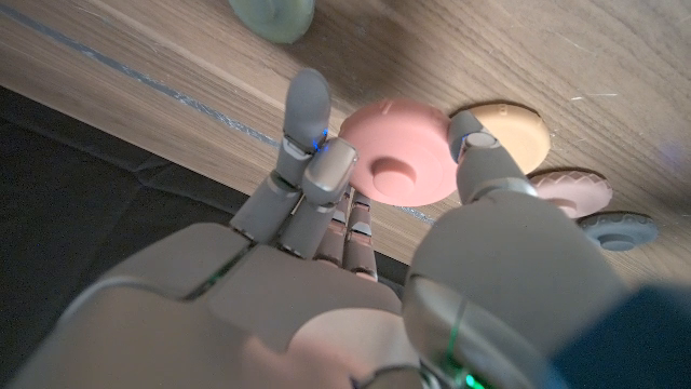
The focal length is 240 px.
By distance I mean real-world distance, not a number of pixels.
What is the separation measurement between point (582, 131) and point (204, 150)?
491 millimetres

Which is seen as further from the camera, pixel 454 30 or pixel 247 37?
pixel 247 37

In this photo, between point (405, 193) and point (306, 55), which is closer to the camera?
point (405, 193)

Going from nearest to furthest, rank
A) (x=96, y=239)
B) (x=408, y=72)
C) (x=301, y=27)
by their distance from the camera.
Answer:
(x=301, y=27), (x=408, y=72), (x=96, y=239)

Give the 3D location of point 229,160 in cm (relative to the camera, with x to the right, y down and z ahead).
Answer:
(-21.1, -6.9, 42.2)

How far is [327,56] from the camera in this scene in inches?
7.86

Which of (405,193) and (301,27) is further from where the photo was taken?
(301,27)

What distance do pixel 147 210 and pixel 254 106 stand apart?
0.363 metres

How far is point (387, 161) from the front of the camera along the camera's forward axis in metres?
0.139

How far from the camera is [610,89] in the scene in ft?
0.524

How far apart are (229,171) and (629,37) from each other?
51.0cm

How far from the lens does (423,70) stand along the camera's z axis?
7.31 inches

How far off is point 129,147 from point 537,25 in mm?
654

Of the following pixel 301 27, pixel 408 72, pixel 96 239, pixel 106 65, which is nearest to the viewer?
pixel 301 27

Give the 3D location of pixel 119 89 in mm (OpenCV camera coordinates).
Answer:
(-317, -145, 331)

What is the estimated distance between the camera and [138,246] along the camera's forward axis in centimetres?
45.1

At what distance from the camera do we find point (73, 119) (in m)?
0.462

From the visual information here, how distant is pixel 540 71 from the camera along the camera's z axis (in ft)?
0.534

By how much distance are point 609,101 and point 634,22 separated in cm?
5.1

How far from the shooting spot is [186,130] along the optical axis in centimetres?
37.6

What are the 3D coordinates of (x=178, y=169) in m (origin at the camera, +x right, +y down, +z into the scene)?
(-0.364, -0.067, 0.513)

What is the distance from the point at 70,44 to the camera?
281 mm

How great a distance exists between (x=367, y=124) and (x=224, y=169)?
1.364ft
